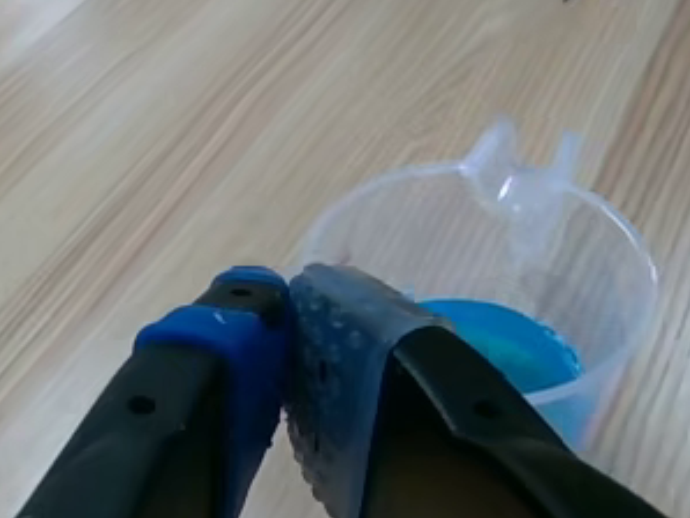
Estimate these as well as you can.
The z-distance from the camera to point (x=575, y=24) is 51 cm.
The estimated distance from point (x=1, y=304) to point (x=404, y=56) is 25 cm.
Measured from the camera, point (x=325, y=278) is 12 cm away.
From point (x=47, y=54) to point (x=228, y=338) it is 47 cm.
